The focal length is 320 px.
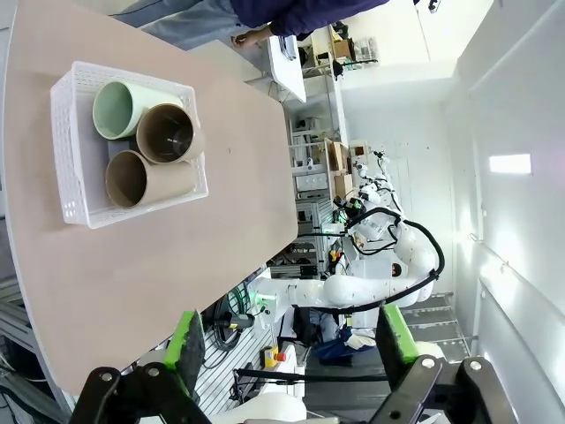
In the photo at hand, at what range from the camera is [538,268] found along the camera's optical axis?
2.137 m

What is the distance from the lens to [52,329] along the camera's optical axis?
322 millimetres

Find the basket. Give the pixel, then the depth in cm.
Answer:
(78, 208), 35.3 cm

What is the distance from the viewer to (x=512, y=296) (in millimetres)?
2689

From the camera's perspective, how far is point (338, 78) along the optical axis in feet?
14.471

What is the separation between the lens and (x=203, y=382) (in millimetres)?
841

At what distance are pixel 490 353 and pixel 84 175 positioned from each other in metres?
4.481

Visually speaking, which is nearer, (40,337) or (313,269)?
(40,337)

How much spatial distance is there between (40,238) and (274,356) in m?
1.122

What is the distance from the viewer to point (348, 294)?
117.0 cm

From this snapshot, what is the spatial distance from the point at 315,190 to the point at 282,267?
0.810 metres

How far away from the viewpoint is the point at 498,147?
2878mm

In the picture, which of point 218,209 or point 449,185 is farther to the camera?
point 449,185

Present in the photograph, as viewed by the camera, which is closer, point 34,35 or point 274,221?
point 34,35

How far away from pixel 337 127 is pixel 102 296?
4.319 metres

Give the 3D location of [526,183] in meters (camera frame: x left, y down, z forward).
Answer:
(-2.232, -0.305, 2.308)

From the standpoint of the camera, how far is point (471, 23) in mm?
3563

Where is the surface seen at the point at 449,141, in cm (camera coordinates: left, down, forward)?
(-274.5, -122.6, 465.3)
